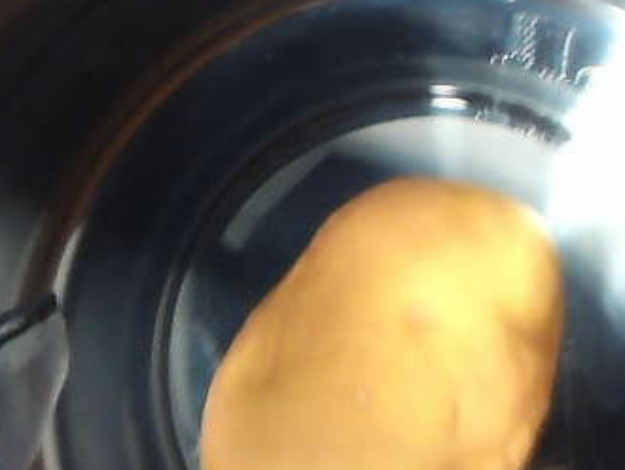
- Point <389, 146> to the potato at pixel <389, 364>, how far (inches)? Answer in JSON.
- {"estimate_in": 3.3}
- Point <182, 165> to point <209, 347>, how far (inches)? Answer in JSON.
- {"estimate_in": 1.8}
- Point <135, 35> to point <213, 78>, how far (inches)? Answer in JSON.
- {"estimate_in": 1.0}
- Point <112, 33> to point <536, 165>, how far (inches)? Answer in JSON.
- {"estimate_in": 4.1}
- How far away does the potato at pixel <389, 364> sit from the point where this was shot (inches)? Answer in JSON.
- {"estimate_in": 5.8}
